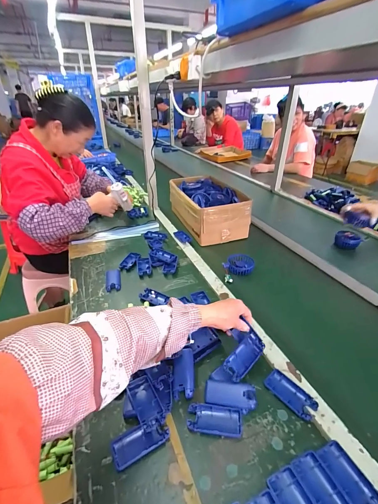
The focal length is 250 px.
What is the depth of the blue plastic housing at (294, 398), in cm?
47.4
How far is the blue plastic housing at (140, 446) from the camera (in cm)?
41.6
